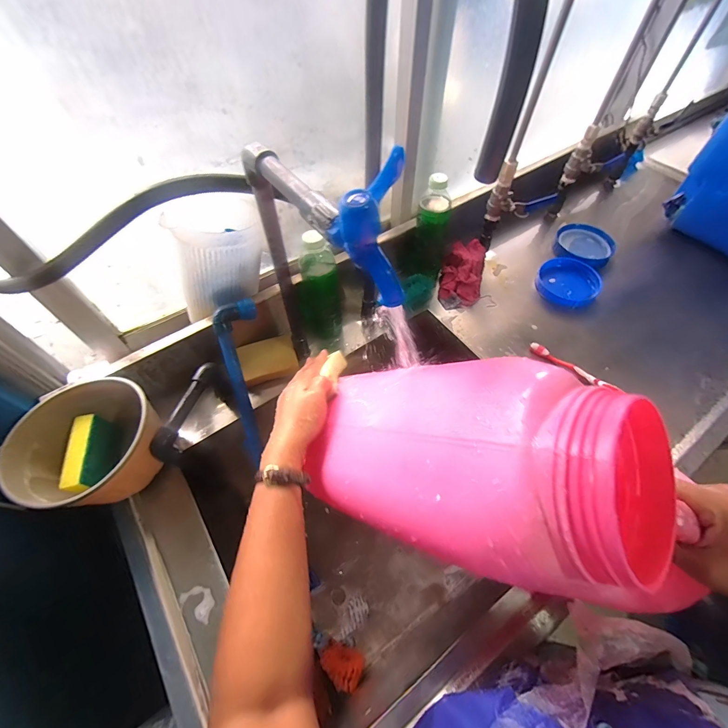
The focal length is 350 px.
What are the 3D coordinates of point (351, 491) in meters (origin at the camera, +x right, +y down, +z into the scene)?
(-0.012, 0.120, 0.330)

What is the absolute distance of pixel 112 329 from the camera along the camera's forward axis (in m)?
0.618

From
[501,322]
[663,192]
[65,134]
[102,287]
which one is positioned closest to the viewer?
[65,134]

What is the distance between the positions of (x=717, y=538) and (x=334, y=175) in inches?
27.96

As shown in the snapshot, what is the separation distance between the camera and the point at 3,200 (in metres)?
0.429

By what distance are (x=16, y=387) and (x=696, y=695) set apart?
768 millimetres

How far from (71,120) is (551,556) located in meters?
0.650

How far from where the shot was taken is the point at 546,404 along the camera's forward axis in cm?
22.5

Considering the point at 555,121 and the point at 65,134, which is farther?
the point at 555,121

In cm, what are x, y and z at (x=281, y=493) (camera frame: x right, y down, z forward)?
(-7.9, 12.6, 33.9)

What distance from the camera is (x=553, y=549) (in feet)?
0.667

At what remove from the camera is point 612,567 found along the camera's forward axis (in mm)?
189

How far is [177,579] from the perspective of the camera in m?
0.471

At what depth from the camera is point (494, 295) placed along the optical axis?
727 millimetres

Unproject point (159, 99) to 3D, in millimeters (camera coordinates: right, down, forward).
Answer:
(-263, -340, 450)

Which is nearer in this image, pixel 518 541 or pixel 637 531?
pixel 518 541

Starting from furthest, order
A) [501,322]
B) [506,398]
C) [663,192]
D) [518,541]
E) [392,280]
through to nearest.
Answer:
[663,192] > [501,322] > [392,280] > [506,398] > [518,541]

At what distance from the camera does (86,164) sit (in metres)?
0.455

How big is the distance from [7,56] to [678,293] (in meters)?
1.087

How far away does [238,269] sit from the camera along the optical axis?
0.532 meters

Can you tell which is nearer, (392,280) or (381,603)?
(392,280)

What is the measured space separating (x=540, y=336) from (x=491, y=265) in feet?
0.677

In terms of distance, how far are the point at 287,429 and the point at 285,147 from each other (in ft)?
1.570
